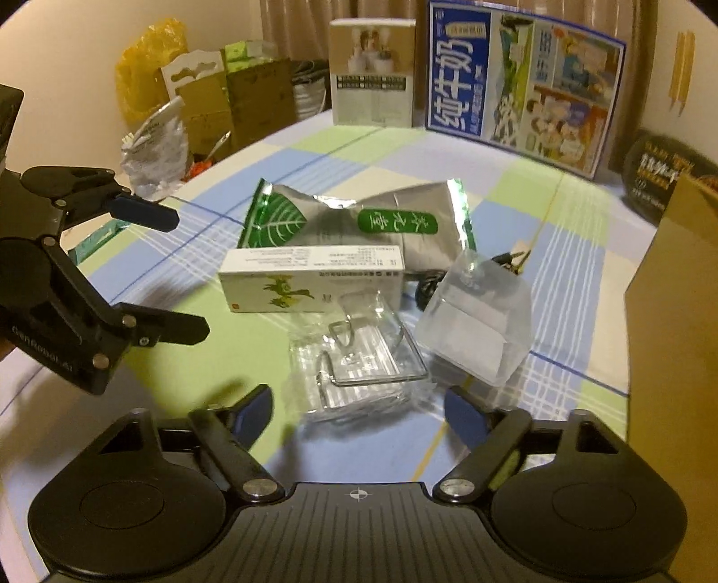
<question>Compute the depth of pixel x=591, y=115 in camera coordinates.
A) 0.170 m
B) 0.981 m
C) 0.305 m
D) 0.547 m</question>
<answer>C</answer>
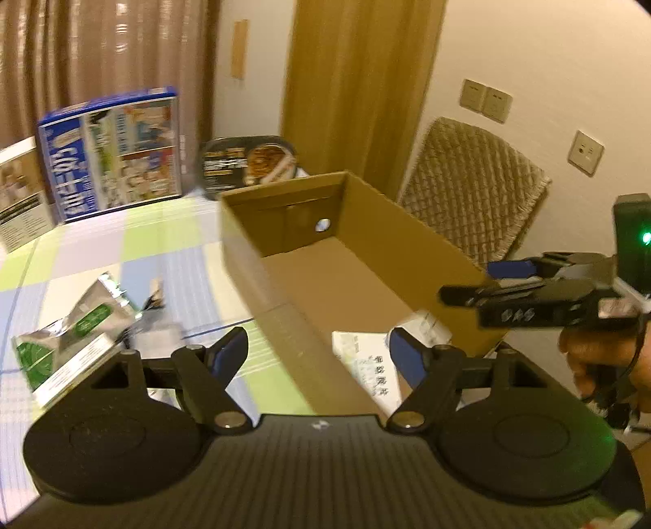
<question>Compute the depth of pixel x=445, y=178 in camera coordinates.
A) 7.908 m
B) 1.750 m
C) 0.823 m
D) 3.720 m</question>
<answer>C</answer>
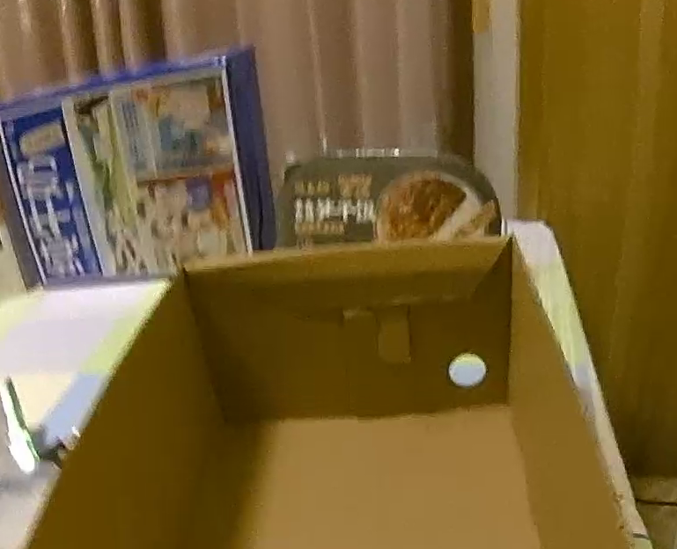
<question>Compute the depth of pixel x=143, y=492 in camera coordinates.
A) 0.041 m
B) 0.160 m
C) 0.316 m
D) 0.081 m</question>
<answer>C</answer>
